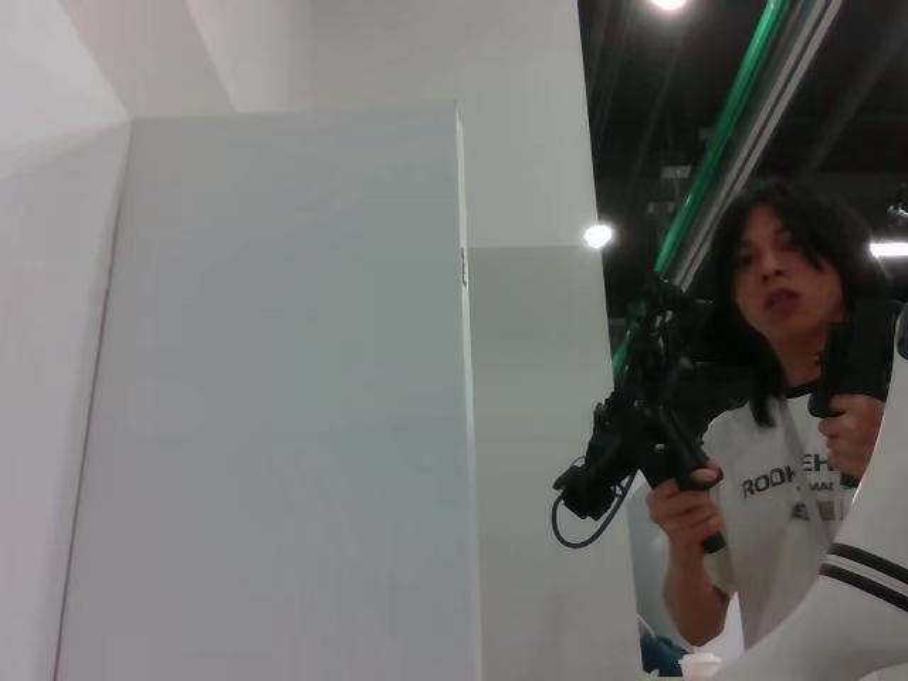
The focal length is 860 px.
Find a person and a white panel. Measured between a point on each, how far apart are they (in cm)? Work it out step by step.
Person: pixel (782, 427), depth ≈ 112.5 cm
White panel: pixel (284, 396), depth ≈ 84.1 cm
Offset across the image ≈ 59.5 cm
Depth offset = 112.5 − 84.1 = 28.4 cm
Straight-line distance = √(offset across the image² + depth offset²) = √(59.5² + 28.4²) = 65.9 cm
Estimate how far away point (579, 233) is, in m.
1.915
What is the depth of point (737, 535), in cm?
115.7
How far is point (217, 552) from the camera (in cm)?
80.0
